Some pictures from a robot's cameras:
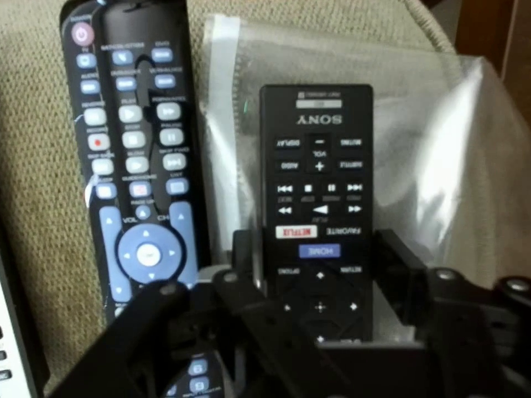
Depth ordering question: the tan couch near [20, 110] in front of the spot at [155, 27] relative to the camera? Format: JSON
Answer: {"answer": false}
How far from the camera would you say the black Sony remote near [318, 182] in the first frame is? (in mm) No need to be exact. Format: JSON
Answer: {"answer_mm": 161}
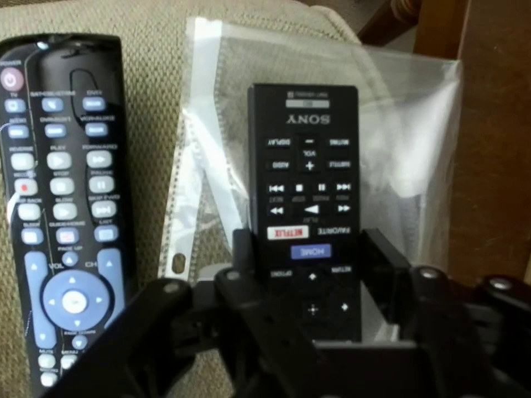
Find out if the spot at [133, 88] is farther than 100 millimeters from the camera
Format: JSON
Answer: {"answer": true}
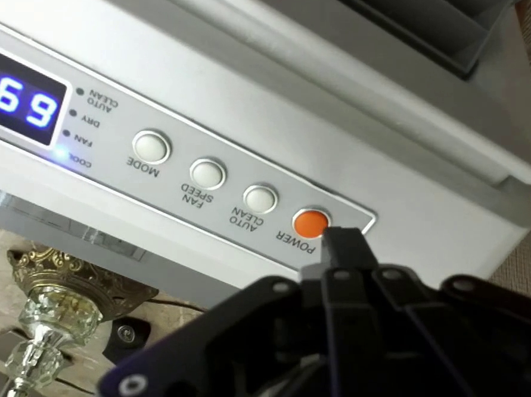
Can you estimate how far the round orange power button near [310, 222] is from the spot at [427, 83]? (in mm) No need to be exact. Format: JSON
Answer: {"answer_mm": 76}
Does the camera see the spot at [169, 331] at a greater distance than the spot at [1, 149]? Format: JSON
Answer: {"answer": true}
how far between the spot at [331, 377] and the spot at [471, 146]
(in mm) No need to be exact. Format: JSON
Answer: {"answer_mm": 143}
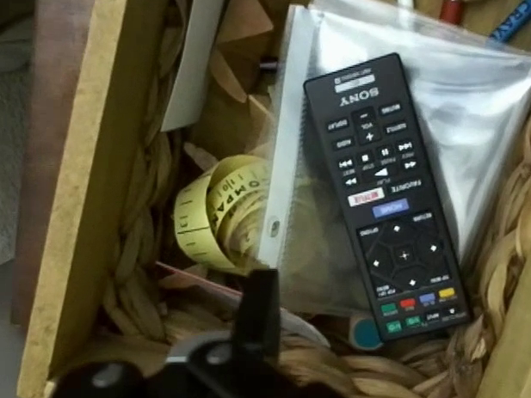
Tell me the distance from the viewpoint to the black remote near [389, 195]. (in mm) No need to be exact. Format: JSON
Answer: {"answer_mm": 279}
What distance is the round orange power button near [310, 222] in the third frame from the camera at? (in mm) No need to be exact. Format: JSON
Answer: {"answer_mm": 197}
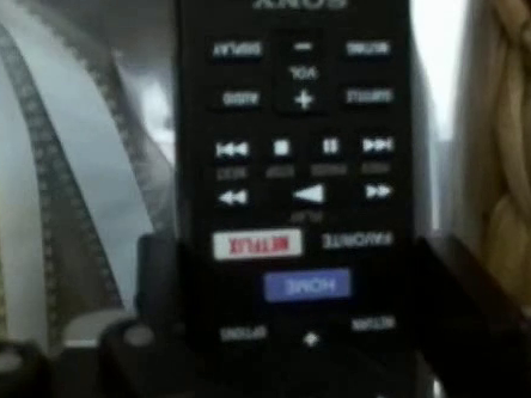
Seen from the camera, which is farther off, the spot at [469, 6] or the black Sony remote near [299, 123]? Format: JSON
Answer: {"answer": "spot at [469, 6]"}
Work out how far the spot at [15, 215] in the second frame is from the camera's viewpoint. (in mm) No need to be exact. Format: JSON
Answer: {"answer_mm": 149}
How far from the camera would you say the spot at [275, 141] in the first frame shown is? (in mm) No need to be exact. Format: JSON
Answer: {"answer_mm": 157}
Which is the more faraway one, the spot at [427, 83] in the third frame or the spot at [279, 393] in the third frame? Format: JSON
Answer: {"answer": "spot at [427, 83] in the third frame"}
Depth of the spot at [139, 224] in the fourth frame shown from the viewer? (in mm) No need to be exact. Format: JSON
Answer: {"answer_mm": 291}
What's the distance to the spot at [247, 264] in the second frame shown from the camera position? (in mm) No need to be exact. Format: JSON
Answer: {"answer_mm": 133}
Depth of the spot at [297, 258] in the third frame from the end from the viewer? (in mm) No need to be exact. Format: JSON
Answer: {"answer_mm": 210}
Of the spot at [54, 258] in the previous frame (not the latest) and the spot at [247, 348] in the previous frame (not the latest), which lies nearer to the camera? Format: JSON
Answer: {"answer": "spot at [247, 348] in the previous frame (not the latest)"}
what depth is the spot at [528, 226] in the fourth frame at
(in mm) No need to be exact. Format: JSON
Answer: {"answer_mm": 259}
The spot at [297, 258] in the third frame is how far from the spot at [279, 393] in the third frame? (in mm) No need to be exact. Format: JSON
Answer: {"answer_mm": 124}
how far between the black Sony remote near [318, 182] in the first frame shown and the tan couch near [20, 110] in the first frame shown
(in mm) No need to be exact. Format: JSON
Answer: {"answer_mm": 144}
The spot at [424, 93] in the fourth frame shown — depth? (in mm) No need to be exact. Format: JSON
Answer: {"answer_mm": 282}
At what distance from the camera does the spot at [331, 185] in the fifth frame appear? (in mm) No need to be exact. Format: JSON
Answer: {"answer_mm": 150}
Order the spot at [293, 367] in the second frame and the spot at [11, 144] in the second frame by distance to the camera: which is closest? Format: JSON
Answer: {"answer": "spot at [293, 367] in the second frame"}
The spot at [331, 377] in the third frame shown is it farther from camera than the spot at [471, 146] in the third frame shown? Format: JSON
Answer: {"answer": false}
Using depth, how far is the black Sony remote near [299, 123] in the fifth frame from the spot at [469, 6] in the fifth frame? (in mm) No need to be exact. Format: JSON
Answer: {"answer_mm": 47}
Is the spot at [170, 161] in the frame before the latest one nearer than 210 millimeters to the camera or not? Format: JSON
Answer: {"answer": false}
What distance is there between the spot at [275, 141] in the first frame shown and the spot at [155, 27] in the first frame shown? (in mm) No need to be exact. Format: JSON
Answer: {"answer_mm": 61}
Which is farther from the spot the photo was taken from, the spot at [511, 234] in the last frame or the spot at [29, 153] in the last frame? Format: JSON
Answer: {"answer": "spot at [511, 234] in the last frame"}
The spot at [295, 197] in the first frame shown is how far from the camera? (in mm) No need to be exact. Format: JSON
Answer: {"answer_mm": 160}
